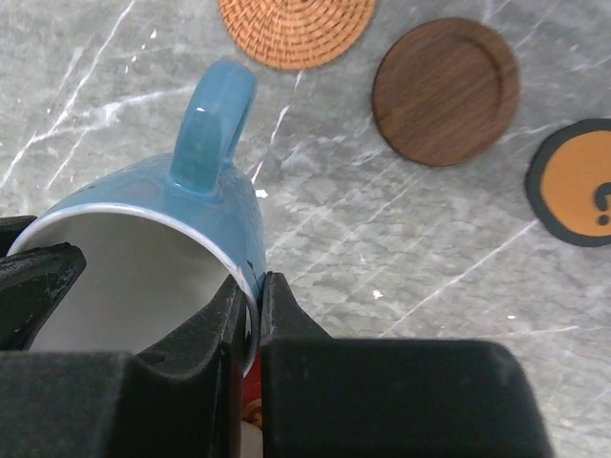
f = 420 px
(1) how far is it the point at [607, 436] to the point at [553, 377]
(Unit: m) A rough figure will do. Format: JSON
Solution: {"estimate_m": 0.07}
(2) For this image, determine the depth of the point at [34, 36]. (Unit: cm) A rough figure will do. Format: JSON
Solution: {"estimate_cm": 27}
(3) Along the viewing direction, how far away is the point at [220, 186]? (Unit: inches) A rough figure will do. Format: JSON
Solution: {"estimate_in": 5}
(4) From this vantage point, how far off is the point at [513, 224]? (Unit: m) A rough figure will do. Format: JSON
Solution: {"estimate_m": 0.29}
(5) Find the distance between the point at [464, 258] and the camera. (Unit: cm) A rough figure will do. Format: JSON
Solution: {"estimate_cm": 30}
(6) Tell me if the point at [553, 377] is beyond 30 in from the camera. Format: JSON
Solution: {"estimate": false}
